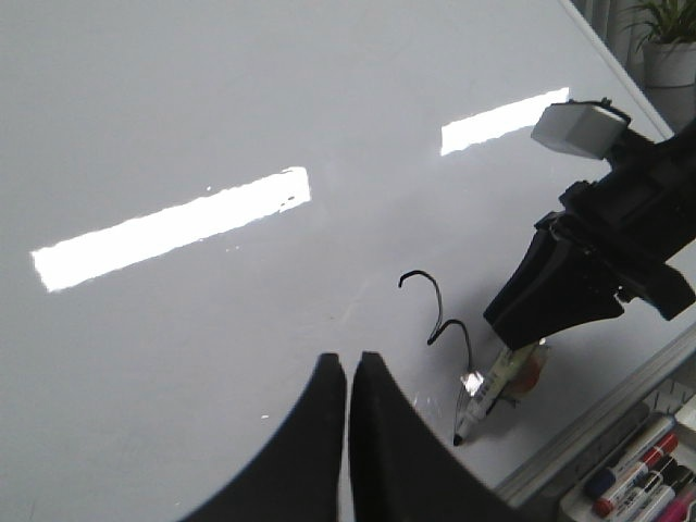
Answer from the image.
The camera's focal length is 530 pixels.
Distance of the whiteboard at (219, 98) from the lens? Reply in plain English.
It's about 41.8 cm away.
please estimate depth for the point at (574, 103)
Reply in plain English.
The depth is 31.3 cm.
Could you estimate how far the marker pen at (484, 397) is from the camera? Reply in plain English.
Its depth is about 37.0 cm.
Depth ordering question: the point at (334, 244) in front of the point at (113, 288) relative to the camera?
No
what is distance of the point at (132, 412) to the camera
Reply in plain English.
I'd estimate 30.4 cm.
